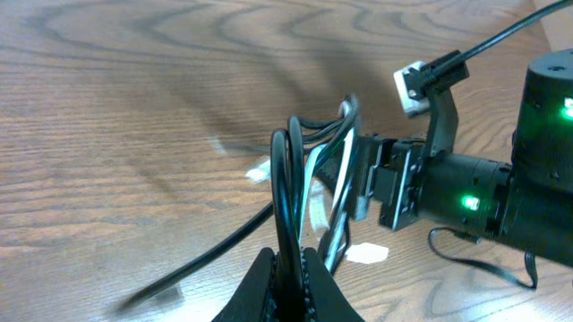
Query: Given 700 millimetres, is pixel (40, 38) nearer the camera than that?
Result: yes
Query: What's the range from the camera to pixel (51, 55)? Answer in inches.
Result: 12.9 inches
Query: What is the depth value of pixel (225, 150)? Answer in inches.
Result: 14.7 inches
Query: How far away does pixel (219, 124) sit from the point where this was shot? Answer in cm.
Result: 37.9 centimetres
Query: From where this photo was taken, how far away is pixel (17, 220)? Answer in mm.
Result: 287 millimetres
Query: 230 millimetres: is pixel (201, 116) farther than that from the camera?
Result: yes
